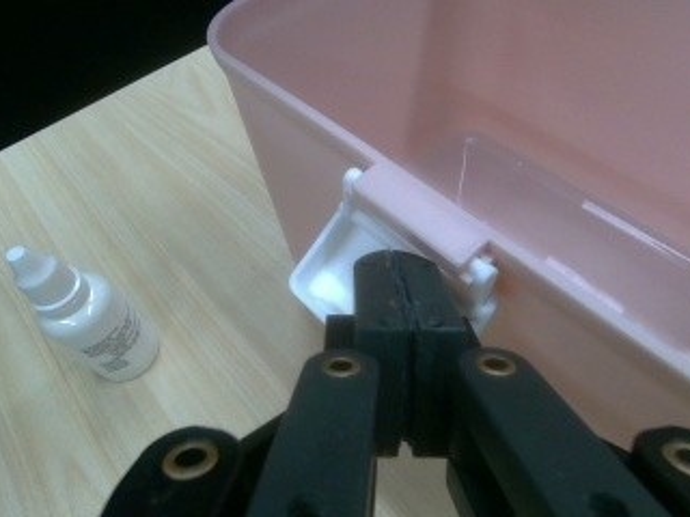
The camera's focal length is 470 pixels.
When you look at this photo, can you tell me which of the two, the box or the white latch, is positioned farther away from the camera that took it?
the box
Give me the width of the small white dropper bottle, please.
3.0 cm
